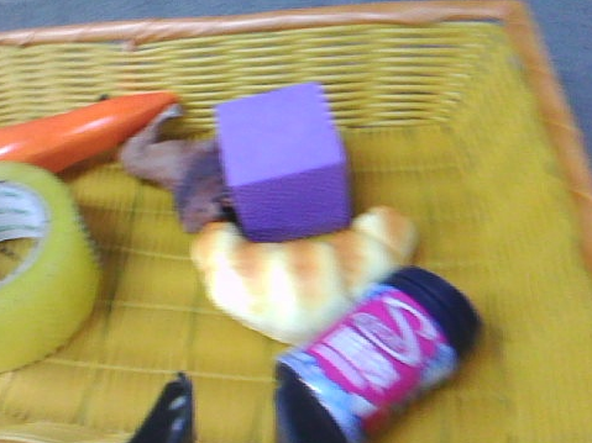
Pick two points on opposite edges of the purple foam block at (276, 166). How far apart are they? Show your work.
Real size ≈ 6.2 cm
Opposite edges: (223, 179), (345, 150)
Size in pixels = √((345 − 223)² + (179 − 150)²) = 125 px
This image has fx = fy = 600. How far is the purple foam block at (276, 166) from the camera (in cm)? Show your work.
Distance = focal length × real size ÷ size in pixels = 600 × 6.2 ÷ 125 = 29.8 cm
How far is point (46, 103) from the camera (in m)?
0.424
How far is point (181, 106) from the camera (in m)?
0.396
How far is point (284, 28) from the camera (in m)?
0.370
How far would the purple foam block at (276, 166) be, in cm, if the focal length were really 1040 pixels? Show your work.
Distance = focal length × real size ÷ size in pixels = 1040 × 6.2 ÷ 125 = 51.6 cm
